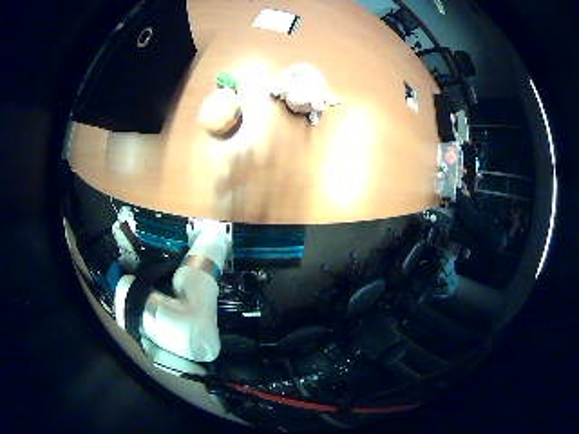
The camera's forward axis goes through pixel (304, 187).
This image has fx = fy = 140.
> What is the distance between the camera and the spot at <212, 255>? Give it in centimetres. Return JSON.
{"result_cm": 25.4}
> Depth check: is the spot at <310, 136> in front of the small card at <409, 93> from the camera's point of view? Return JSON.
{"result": true}
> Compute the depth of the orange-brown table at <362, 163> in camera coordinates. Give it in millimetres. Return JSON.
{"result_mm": 456}
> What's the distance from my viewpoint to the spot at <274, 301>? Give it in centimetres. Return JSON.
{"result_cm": 122.3}
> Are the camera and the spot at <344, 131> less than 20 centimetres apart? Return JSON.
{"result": false}
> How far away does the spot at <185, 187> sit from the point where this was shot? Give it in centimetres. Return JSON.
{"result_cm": 26.3}
